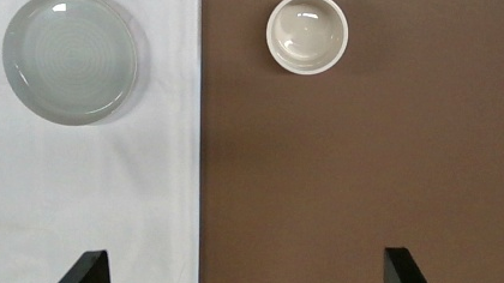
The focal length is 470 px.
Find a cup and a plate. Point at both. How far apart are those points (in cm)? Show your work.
Cup: at (307, 31), depth ≈ 61.1 cm
Plate: at (67, 43), depth ≈ 62.7 cm
Difference in the image plane ≈ 32.4 cm
Depth difference = 62.7 − 61.1 = 1.6 cm
Distance = √(difference in the image plane² + depth difference²) = √(32.4² + 1.6²) = 32.4 cm
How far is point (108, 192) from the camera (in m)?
0.666
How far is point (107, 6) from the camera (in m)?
0.619
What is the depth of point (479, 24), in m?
0.608
